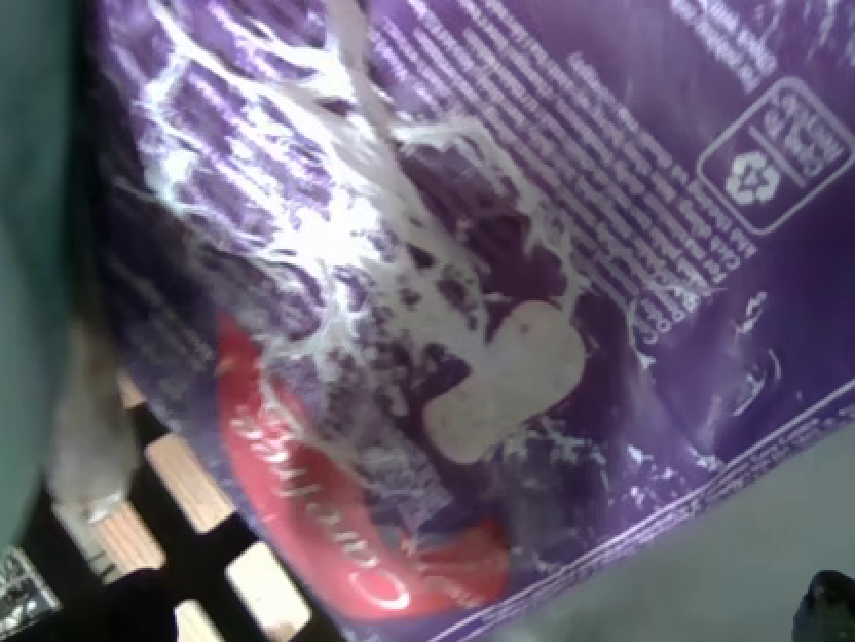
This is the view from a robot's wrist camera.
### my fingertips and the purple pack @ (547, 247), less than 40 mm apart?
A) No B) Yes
A)

